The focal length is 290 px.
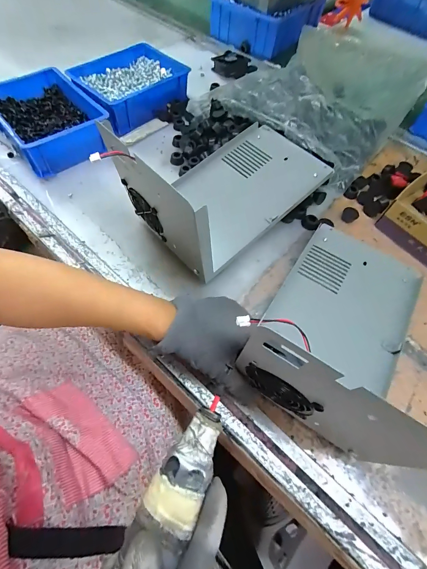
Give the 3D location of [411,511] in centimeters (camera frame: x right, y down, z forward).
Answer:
(19.3, 22.2, 29.4)

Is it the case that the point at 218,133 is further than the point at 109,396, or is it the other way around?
the point at 218,133

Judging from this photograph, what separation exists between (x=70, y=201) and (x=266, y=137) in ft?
1.107

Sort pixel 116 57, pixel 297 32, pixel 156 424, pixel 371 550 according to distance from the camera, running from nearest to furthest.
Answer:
pixel 371 550
pixel 156 424
pixel 116 57
pixel 297 32

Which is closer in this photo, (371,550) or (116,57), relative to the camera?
(371,550)

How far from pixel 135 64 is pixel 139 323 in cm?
58.9

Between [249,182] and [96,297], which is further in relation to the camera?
[249,182]

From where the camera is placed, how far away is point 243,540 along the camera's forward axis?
0.718m

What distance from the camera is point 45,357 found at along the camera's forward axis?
0.403 meters

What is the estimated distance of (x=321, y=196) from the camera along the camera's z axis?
1.551 feet

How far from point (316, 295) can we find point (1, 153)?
1.861 ft

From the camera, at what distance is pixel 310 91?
0.499 metres

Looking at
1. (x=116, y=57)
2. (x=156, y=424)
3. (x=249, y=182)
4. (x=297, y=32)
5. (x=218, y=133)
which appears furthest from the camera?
(x=297, y=32)

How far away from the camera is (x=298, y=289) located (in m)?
0.389

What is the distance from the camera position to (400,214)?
1.395 feet

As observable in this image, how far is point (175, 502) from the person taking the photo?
0.204 m

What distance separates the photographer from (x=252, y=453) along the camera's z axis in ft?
0.994

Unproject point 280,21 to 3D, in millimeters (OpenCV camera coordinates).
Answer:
(158, -622, 665)

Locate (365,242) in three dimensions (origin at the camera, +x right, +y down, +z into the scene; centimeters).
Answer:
(23.3, -6.5, 44.7)

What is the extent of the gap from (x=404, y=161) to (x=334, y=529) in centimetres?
59.2

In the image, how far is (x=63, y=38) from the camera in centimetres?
99.1

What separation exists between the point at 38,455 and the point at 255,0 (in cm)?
93.7

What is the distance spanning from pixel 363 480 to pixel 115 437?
282 millimetres
